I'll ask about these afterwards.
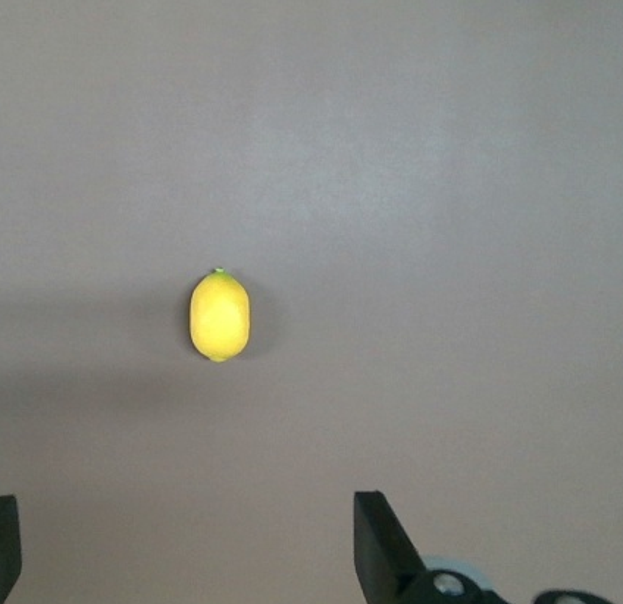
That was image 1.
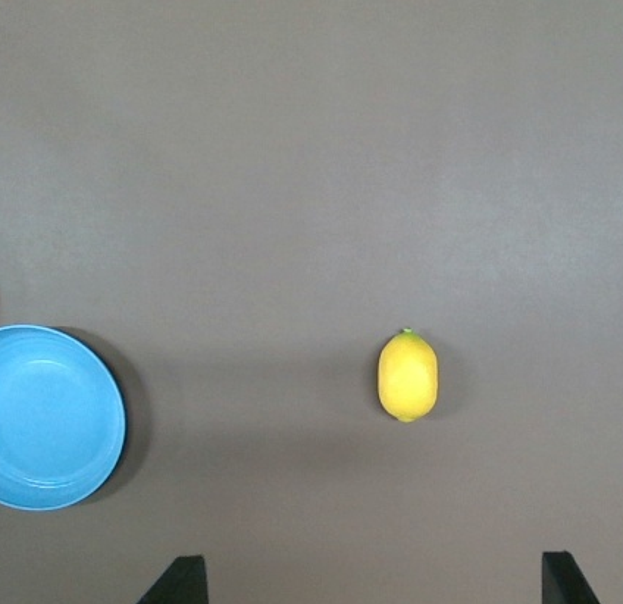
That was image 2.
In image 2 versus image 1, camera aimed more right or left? Left.
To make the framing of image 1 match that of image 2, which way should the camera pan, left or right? Left.
